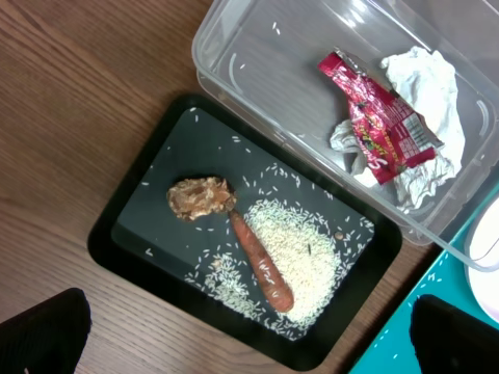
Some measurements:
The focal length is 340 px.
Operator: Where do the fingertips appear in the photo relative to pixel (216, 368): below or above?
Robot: In the photo, the fingertips are above pixel (216, 368).
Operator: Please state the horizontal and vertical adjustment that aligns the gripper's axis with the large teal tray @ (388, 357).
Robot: The gripper should go 6.5 inches to the right and 11.5 inches down.
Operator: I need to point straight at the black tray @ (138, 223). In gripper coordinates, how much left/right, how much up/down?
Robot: To center the black tray @ (138, 223) on the tool axis, the gripper moves 4.7 inches to the left and 4.6 inches down.
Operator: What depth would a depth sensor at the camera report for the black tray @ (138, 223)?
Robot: 13.9 inches or so.
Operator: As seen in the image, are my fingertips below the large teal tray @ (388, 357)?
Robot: No.
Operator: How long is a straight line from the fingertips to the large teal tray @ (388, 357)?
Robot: I estimate 15.5 inches.
